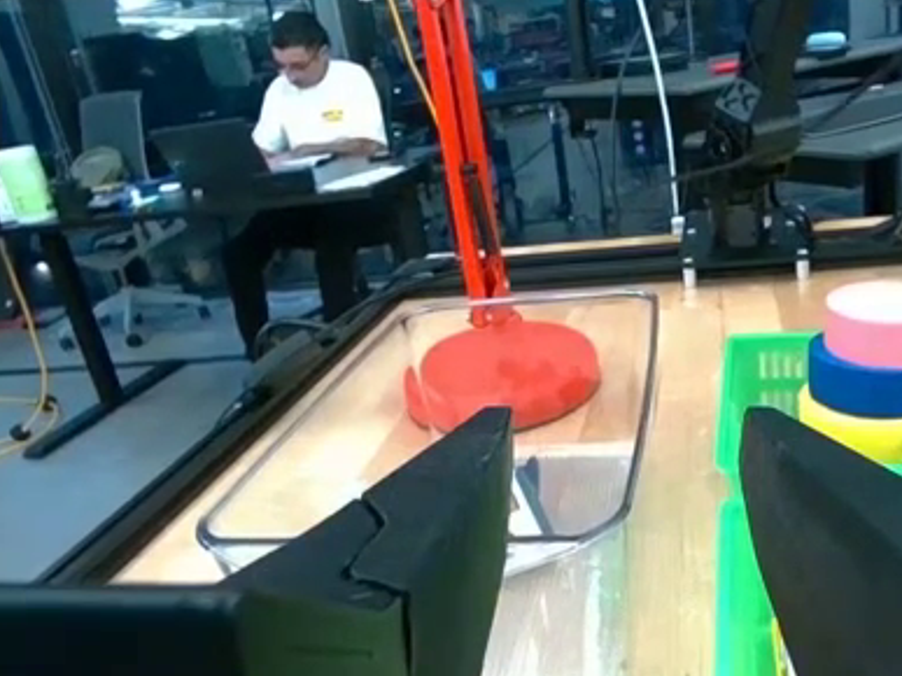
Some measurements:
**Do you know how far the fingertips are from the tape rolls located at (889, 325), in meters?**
0.292

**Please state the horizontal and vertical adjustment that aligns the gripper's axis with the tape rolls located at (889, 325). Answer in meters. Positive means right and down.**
[0.149, 0.075]

